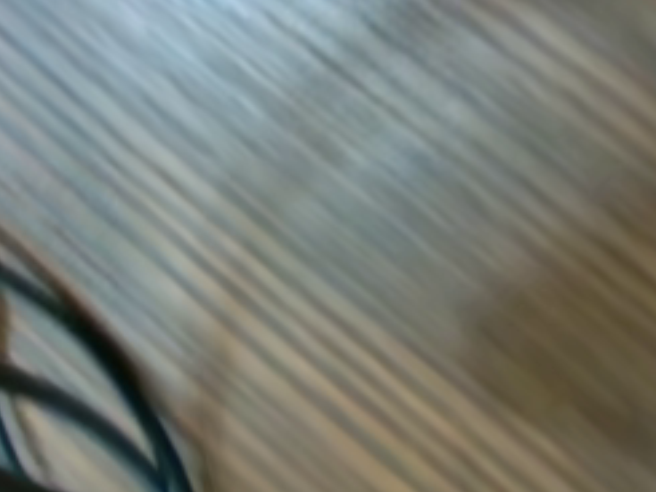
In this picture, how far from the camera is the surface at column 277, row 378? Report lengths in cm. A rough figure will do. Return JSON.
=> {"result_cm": 13}
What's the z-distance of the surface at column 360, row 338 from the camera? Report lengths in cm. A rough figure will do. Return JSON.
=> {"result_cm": 11}
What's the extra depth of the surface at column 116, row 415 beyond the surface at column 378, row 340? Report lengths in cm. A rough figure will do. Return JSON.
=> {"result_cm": 6}
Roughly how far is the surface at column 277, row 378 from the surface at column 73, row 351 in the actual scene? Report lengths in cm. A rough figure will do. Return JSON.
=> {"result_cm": 5}
